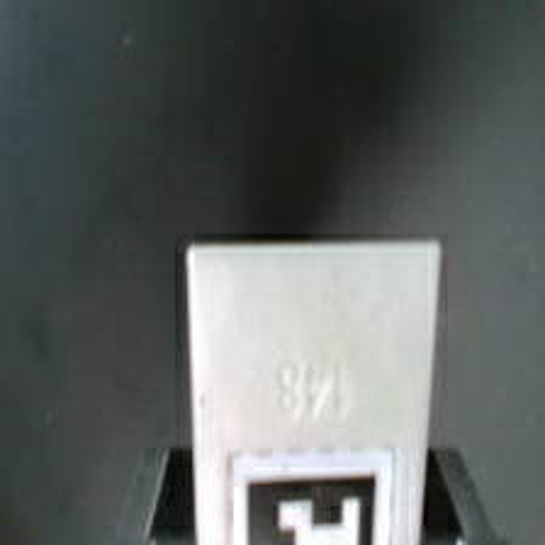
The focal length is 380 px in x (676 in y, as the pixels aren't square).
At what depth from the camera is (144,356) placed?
0.414 ft

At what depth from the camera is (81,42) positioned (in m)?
0.107

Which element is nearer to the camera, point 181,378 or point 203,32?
point 203,32

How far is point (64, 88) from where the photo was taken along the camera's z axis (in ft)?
0.359

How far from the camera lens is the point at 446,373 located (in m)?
0.128

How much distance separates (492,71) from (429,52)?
0.061 ft

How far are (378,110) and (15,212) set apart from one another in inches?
4.31

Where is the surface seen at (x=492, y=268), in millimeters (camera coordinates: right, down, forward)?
(68, 0, 121)

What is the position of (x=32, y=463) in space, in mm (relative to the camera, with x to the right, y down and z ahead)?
(-84, 38, 134)

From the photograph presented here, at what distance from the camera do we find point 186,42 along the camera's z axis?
0.353ft

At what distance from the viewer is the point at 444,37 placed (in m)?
0.108

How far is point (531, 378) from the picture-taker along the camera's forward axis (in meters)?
0.129

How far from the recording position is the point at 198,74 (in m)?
0.109

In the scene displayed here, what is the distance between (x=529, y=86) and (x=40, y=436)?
16.7cm

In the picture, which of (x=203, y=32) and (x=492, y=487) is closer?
(x=203, y=32)

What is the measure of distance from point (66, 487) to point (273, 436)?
0.105m

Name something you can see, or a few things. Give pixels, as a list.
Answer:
- leg (317, 341)
